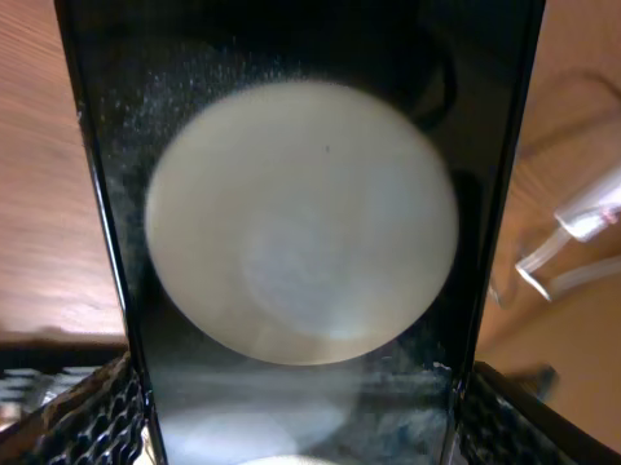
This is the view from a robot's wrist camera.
Going straight from the surface at (281, 136) to the surface at (458, 278) covers 45 millimeters.
Of the surface at (274, 234) and the surface at (546, 384), the one nearer the lens is the surface at (274, 234).
The Euclidean distance from the surface at (496, 54) to the surface at (546, 384) measures 494 millimeters.
